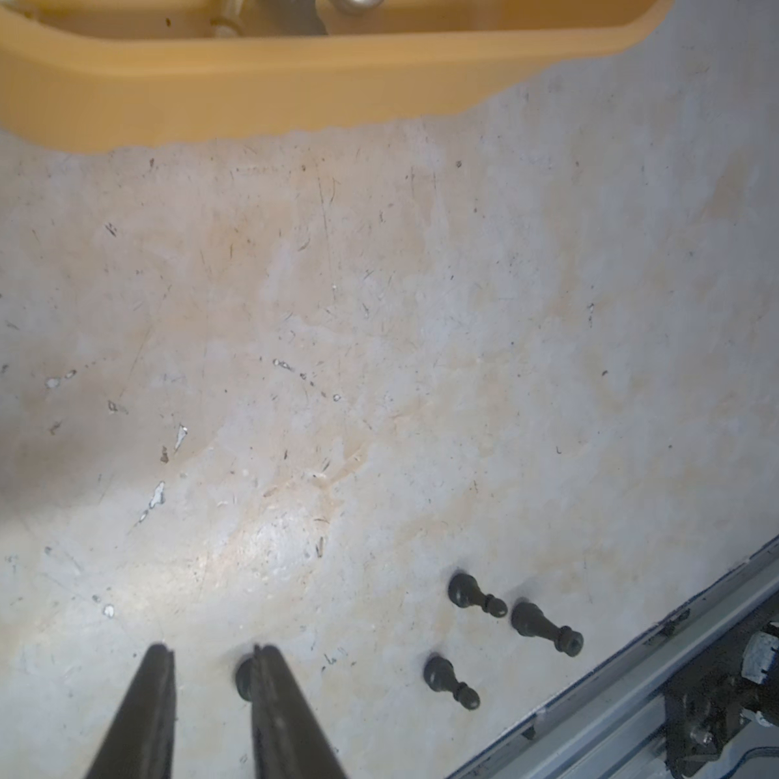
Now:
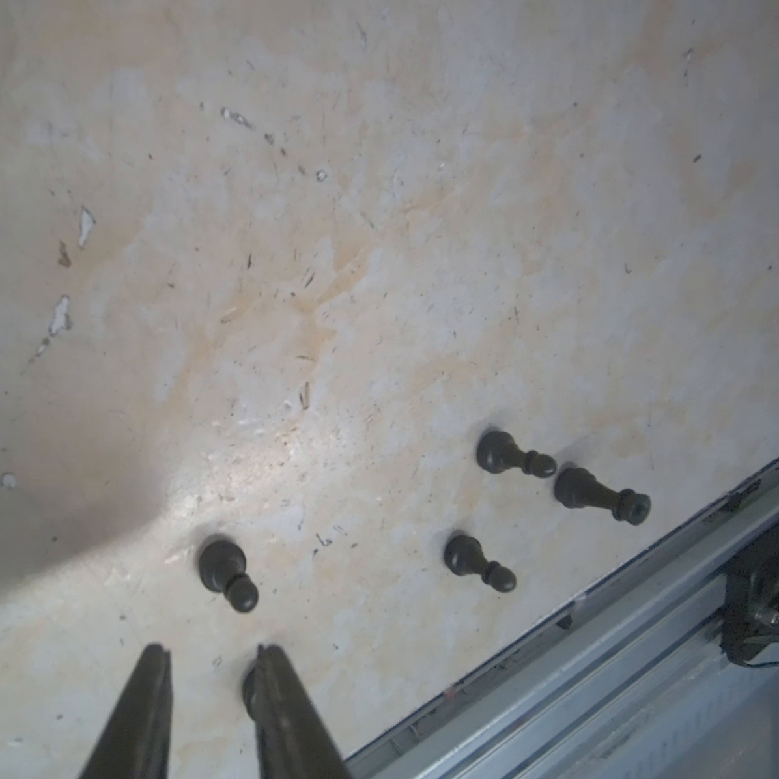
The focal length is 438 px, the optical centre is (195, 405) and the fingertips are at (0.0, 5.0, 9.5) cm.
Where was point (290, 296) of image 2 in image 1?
[312, 477]
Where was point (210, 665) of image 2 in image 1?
[237, 761]
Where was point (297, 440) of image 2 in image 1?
[312, 580]
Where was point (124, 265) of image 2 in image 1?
[202, 460]
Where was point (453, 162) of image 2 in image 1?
[427, 384]
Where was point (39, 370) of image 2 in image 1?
[139, 531]
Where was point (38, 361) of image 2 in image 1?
[139, 525]
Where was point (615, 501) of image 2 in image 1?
[557, 635]
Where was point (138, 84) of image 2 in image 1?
[222, 348]
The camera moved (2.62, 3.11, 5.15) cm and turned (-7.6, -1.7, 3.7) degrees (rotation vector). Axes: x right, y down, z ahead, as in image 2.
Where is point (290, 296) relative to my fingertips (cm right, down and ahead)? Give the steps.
Same point in image 1: (312, 477)
Lens distortion: small, but non-square pixels can throw off triangulation
Depth by eye ~ 13.0 cm
Right of the camera ~ 2.8 cm
Down from the camera ~ -3.0 cm
Offset = (right, down, depth) - fingertips = (2.8, -3.0, 13.0) - (0.0, 5.0, 9.5) = (2.8, -8.0, 3.5) cm
Is that point where the fingertips would close? no
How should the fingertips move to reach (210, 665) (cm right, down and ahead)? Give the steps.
Same point in image 1: (237, 761)
Lens distortion: small
Corrected for the turn = (237, 761) rotated by (7.6, 1.7, -3.7) degrees = (265, 671)
Shift in x = 265 - 210 = 55 px
Pixels from centre = 265 - 195 = 70 px
Depth = (focal length * move right - pixels from centre * move ahead) / shift = (438 * 2.62 - 70 * 5.15) / 55 = (1147.56 - 360.5) / 55 = 787.06 / 55 = 14.3 cm
Right of the camera ~ 0.5 cm
Down from the camera ~ 7.9 cm
Offset = (right, down, depth) - fingertips = (0.5, 7.9, 14.3) - (0.0, 5.0, 9.5) = (0.5, 2.9, 4.8) cm
Is that point where the fingertips would close? no
